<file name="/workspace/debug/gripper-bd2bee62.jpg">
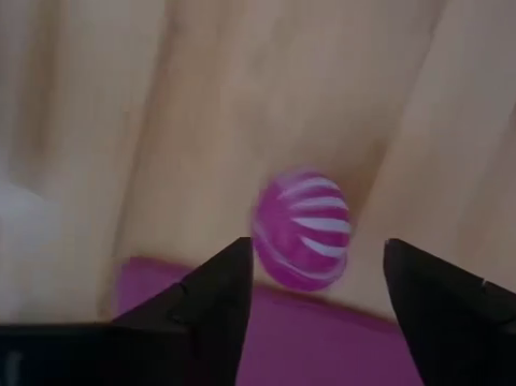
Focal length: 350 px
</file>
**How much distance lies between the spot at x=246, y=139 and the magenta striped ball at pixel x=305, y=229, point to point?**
That's roughly 7.0 cm.

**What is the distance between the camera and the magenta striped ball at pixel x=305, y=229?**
Close to 15.2 cm.

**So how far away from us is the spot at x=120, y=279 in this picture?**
23.5 cm or so.

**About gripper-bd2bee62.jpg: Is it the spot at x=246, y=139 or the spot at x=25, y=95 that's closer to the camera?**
Looks like the spot at x=246, y=139.

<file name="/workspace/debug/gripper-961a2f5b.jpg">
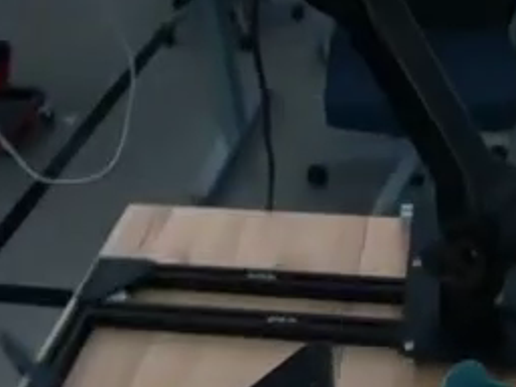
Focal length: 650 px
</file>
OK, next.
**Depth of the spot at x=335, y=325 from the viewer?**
Around 60.6 cm.

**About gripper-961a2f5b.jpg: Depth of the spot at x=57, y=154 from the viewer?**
The depth is 267.9 cm.

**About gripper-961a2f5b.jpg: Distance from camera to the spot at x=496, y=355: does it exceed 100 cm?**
No.

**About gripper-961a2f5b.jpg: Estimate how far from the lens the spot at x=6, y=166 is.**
Approximately 266.1 cm.

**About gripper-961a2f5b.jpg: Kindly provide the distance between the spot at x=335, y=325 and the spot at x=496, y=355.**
Roughly 15.3 cm in a straight line.

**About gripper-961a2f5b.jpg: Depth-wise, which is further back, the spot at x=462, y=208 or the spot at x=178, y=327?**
The spot at x=178, y=327 is farther.

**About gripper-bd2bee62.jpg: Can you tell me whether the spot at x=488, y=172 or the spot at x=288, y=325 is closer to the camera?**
The spot at x=488, y=172, I think.

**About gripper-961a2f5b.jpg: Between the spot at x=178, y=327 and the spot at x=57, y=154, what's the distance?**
About 215.7 cm, straight-line.

